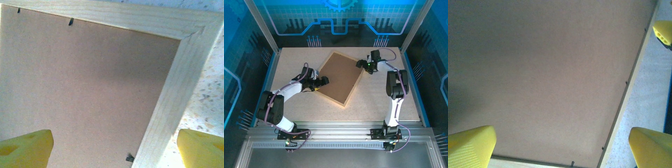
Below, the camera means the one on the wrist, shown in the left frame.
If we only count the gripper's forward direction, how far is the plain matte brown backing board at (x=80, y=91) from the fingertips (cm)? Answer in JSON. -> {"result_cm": 7.4}
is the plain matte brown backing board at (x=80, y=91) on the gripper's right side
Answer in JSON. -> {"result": false}
